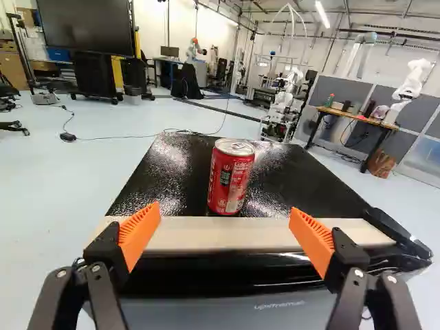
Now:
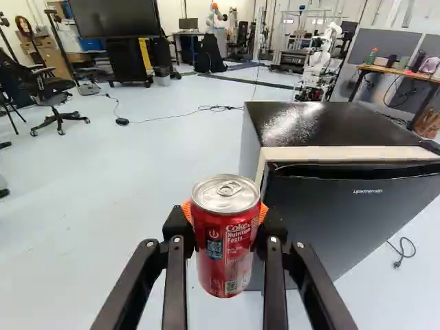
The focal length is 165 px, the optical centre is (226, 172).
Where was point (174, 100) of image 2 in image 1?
[140, 120]
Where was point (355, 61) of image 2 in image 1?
[315, 103]
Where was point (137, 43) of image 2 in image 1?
[108, 60]
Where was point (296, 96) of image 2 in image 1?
[263, 129]
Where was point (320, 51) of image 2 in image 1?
[283, 91]
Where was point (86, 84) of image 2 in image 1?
[42, 94]
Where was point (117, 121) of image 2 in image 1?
[61, 136]
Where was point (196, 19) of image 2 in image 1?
[177, 49]
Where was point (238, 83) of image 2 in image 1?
[211, 111]
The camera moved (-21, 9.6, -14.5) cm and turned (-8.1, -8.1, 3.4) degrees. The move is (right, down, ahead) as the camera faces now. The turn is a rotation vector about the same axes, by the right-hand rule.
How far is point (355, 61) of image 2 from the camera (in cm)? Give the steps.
Same point in image 1: (315, 103)
Lens distortion: small
Corrected for the turn = (315, 103) rotated by (8.1, 8.1, -3.4) degrees = (351, 58)
Disparity in x = 351 - 355 = -4 px, too small to triangulate
Depth by eye ≈ 266.6 cm
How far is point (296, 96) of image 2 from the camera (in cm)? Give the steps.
Same point in image 1: (263, 129)
Lens distortion: small
Corrected for the turn = (263, 129) rotated by (8.1, 8.1, -3.4) degrees = (287, 97)
Disparity in x = 287 - 296 = -9 px, too small to triangulate
Depth by eye ≈ 292.3 cm
